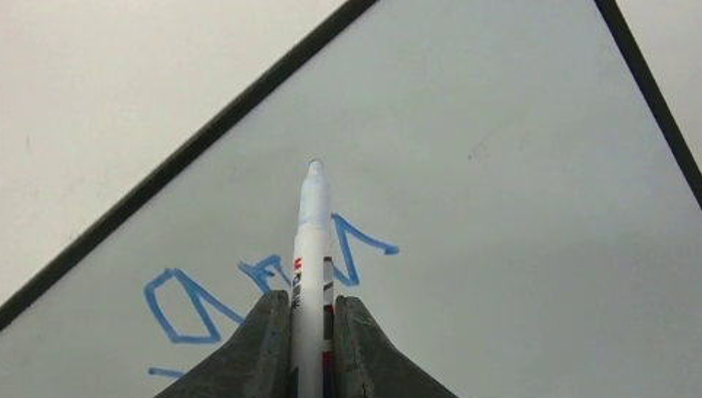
the spot at pixel 229,96/the spot at pixel 335,209 closer to camera: The spot at pixel 335,209.
depth to the spot at pixel 625,188: 245 mm.
the spot at pixel 92,89 depth: 612 mm.
depth of the spot at pixel 101,72: 616 mm.
